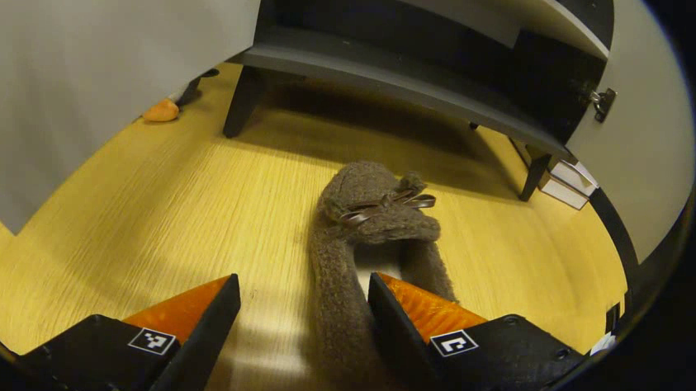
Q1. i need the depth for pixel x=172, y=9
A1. around 3.0 inches

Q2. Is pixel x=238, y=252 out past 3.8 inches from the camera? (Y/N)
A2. Y

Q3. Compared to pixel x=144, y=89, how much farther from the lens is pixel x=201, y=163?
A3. around 6.8 inches

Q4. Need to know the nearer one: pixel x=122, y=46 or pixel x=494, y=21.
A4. pixel x=122, y=46

